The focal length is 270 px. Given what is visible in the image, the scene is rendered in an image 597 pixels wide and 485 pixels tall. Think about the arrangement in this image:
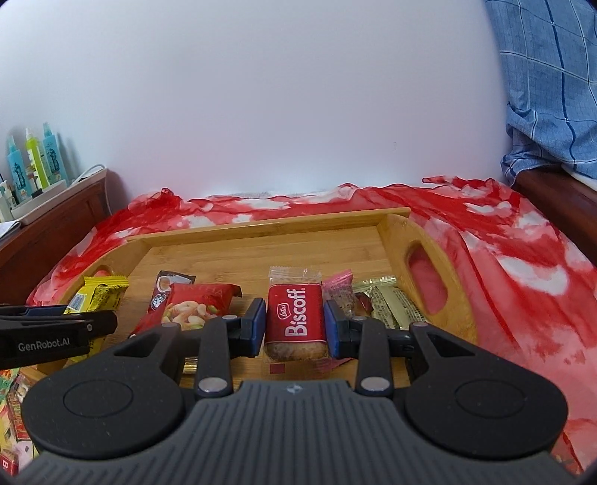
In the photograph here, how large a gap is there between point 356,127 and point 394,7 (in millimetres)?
271

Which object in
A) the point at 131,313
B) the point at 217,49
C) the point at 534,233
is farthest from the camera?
the point at 217,49

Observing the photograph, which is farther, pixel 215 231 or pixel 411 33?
pixel 411 33

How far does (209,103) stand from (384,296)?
1.708 ft

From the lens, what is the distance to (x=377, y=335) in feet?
0.272

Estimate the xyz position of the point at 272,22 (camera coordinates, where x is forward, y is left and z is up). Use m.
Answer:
(0.420, 0.045, 0.417)

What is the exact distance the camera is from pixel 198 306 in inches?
7.16

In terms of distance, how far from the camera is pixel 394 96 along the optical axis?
1.518 ft

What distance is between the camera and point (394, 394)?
0.055 metres

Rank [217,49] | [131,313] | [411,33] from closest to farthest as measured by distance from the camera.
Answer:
1. [131,313]
2. [411,33]
3. [217,49]

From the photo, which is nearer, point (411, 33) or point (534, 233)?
point (534, 233)

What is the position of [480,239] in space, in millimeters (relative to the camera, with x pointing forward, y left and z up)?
(252, -198, -2)

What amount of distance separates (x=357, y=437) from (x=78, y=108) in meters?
0.884

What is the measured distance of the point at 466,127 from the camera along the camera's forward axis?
0.460m

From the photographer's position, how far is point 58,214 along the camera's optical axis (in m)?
0.431

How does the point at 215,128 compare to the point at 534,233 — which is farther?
the point at 215,128

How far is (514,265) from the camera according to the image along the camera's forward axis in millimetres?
220

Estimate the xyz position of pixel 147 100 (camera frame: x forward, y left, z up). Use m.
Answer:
(0.524, 0.342, 0.316)

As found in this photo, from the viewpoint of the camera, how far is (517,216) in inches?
13.00

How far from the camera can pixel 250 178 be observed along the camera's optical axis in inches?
23.19

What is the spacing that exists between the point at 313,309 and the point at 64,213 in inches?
23.79

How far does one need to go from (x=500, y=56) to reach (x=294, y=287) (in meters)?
0.621

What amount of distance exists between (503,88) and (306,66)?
42.0 centimetres
